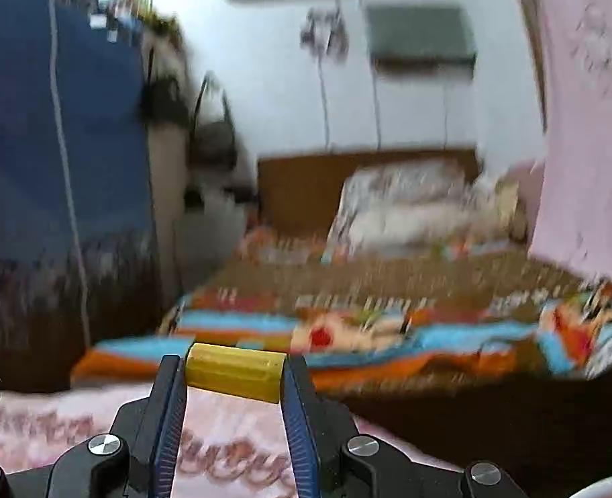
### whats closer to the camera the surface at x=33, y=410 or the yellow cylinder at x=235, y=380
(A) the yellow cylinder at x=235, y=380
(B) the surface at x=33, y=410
A

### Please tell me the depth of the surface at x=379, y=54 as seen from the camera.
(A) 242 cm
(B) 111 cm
A

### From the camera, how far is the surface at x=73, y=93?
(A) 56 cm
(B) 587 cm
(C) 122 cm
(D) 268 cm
C

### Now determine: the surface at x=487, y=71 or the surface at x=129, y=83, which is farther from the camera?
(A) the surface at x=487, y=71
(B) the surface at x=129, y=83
A

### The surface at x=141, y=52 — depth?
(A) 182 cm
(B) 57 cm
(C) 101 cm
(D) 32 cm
A

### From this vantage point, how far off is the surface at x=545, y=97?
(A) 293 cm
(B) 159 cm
B

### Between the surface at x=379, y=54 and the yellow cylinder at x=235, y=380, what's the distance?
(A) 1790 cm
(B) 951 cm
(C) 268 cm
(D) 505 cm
C

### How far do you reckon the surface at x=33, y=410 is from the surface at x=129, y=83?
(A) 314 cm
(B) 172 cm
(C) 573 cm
B

